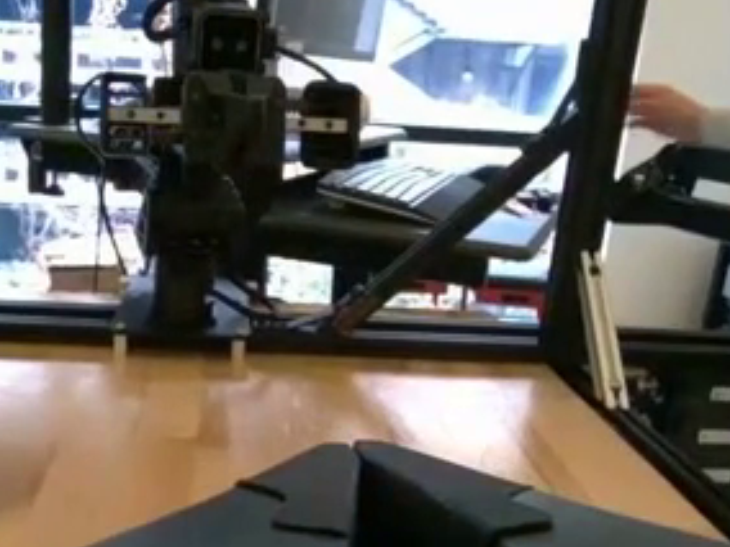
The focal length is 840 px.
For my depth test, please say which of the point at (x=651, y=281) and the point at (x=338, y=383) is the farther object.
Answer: point at (x=651, y=281)
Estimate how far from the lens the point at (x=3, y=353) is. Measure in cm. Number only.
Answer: 73.5
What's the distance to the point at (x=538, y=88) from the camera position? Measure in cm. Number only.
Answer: 339.7
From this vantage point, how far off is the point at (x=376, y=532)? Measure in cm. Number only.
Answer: 8.9
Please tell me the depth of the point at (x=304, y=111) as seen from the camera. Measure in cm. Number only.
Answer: 63.1
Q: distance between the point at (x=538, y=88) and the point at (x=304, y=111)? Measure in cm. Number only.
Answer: 291.6
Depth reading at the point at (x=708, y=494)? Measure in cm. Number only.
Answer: 59.1
